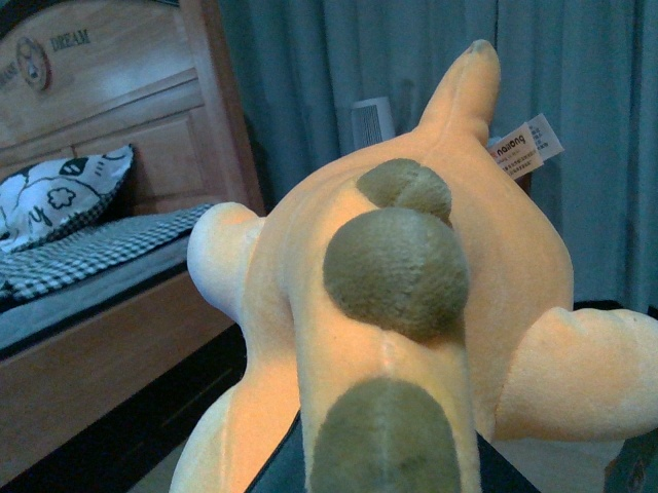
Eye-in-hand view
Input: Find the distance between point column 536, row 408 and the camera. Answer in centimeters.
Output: Roughly 11.6 cm.
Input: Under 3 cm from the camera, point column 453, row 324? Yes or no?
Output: no
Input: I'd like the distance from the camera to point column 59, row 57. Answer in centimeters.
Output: That's 93.5 cm.
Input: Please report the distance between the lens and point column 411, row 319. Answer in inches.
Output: Point column 411, row 319 sits about 2.4 in away.
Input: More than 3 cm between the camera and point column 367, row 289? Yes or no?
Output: yes
